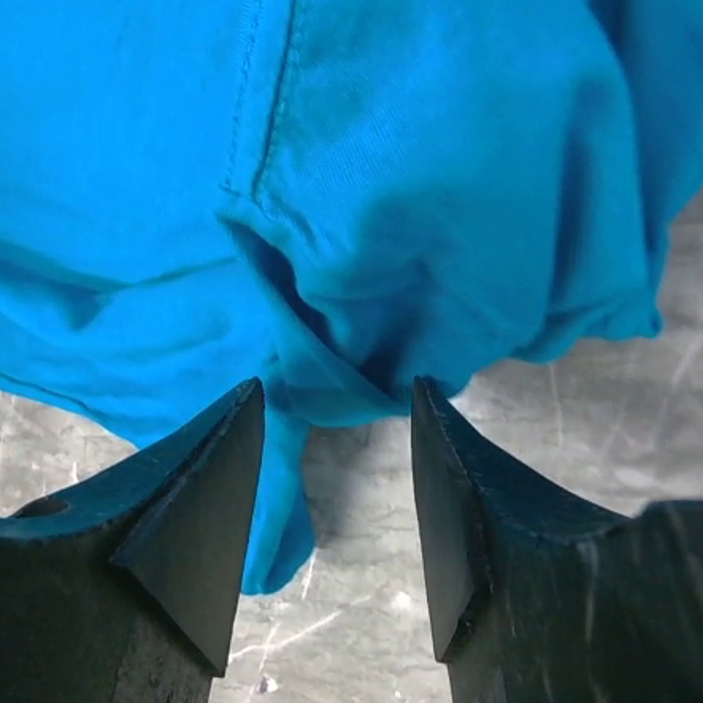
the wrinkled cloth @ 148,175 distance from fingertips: 11.6 centimeters
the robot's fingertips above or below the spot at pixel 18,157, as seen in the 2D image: below
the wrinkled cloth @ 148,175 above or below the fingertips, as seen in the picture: above
